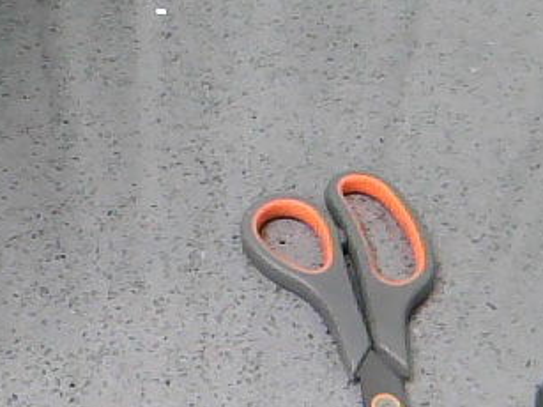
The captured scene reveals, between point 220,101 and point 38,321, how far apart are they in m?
0.155

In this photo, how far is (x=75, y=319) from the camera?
33.8cm

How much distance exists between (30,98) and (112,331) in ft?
0.492

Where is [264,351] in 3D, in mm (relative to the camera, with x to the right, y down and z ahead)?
(-3, 57, 336)

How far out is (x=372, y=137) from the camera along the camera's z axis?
42.7cm

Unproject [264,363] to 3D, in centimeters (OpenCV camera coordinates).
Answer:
(-0.3, 6.1, 33.2)

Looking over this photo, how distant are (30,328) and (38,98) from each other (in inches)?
5.55

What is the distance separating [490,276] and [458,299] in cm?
2.0

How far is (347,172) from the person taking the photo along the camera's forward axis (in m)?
0.395

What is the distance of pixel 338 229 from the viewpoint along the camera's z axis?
37.3 cm

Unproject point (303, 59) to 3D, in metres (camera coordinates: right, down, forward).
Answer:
(0.017, -0.078, 0.466)

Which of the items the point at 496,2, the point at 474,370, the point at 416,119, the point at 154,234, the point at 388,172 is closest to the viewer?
the point at 474,370

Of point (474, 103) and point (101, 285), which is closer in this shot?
point (101, 285)

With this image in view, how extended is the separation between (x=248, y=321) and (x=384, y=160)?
0.116 metres

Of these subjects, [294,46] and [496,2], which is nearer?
[294,46]

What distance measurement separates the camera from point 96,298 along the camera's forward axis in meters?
0.346

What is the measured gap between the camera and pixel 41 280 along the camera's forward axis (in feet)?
1.148

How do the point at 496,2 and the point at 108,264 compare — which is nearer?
the point at 108,264

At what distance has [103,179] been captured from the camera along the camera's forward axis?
393 millimetres

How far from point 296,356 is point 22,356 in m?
0.104

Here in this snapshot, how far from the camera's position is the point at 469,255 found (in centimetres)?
37.8

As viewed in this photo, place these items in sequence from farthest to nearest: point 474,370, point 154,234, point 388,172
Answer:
1. point 388,172
2. point 154,234
3. point 474,370

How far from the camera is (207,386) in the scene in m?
0.322
